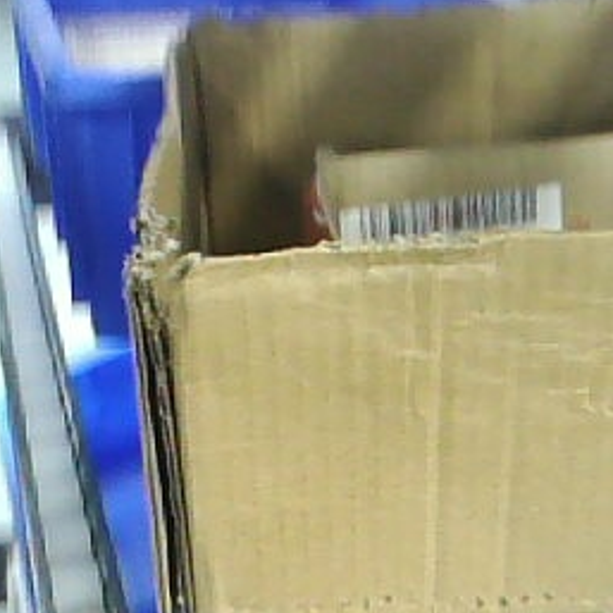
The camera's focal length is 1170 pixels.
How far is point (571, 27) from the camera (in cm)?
60.2
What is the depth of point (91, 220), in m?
0.696
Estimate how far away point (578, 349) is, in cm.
33.2
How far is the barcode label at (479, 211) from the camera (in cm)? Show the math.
True span ≈ 10.0 cm
Edges: (338, 222), (562, 205)
Span in the image = √((562 - 338)² + (222 - 205)²) = 225 px
Distance from the camera = focal length × true span / span in the image = 1170 × 10.0 / 225 = 52.0 cm
